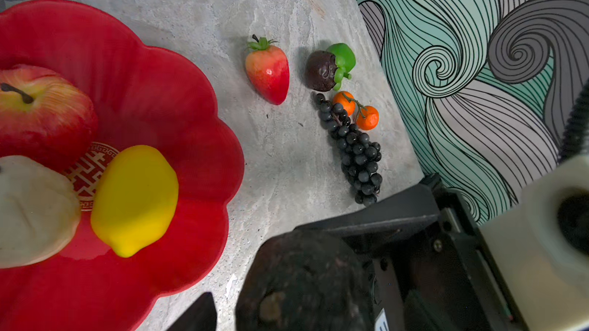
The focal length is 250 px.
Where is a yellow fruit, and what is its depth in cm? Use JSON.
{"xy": [137, 186], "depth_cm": 19.7}
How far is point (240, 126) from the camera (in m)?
0.331
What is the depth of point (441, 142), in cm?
62.2
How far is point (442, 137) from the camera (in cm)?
61.7
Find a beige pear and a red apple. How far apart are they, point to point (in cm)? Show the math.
Beige pear: at (20, 200), depth ~ 14.5 cm
Red apple: at (34, 117), depth ~ 16.4 cm
Offset in the image plane ~ 5.0 cm
Depth offset = 16.4 - 14.5 = 1.9 cm
Total distance = sqrt(offset in the image plane**2 + depth offset**2) = sqrt(5.0**2 + 1.9**2) = 5.3 cm
